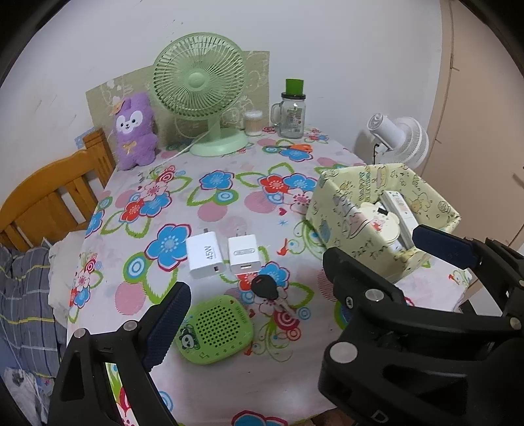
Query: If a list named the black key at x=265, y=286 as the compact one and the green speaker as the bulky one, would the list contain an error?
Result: No
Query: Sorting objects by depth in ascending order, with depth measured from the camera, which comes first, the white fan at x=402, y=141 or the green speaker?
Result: The green speaker
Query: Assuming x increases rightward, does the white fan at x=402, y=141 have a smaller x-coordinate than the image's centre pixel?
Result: No
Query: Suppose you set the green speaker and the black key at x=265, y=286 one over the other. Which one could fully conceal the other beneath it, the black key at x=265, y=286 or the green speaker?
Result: The green speaker
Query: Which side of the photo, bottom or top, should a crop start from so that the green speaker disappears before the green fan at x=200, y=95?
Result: Bottom
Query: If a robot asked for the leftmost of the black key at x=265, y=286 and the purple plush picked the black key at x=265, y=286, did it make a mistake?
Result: Yes
